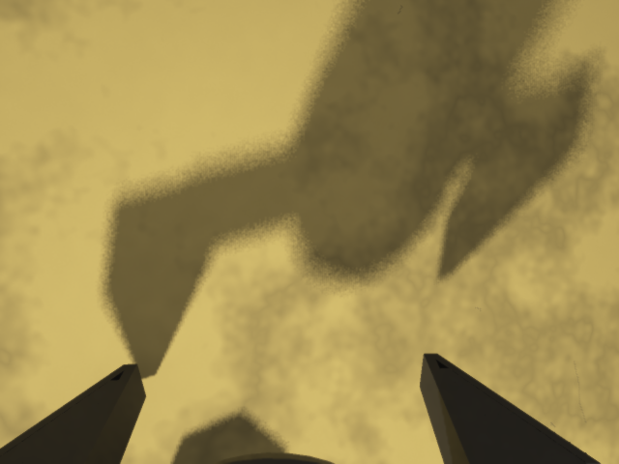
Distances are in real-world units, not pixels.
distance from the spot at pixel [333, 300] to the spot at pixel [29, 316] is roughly 0.110 metres
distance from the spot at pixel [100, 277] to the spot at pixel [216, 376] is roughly 0.056 metres
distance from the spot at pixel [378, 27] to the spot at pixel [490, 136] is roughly 0.067 metres
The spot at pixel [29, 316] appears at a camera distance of 0.145 metres.
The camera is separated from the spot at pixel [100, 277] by 0.150 metres.
